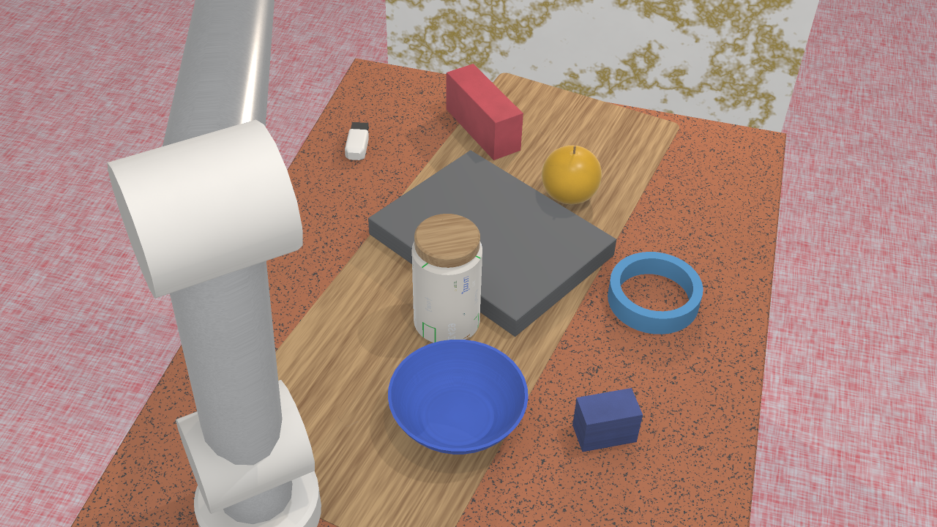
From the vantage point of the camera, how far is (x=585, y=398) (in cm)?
97.1

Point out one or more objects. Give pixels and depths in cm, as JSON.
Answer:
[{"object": "plug", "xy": [357, 141], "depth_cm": 126.7}]

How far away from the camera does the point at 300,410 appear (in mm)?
1007

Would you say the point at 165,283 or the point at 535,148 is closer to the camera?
the point at 165,283

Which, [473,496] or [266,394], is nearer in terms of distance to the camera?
[266,394]

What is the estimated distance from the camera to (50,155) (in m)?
2.347

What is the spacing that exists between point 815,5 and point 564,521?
0.799m

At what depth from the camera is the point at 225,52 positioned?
710mm

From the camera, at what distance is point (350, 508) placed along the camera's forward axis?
0.933 metres

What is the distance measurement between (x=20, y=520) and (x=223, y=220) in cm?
134.7

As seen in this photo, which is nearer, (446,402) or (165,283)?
(165,283)

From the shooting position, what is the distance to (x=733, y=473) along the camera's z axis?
38.08 inches

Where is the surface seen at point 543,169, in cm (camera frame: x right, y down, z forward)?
(8.5, -10.7, 120.0)

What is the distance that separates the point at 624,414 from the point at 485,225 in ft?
0.959

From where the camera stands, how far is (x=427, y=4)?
152.3 centimetres

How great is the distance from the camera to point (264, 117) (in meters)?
0.693

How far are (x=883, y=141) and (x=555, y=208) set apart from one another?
1.541 meters

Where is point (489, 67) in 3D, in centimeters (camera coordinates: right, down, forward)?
(3.1, -29.1, 157.0)
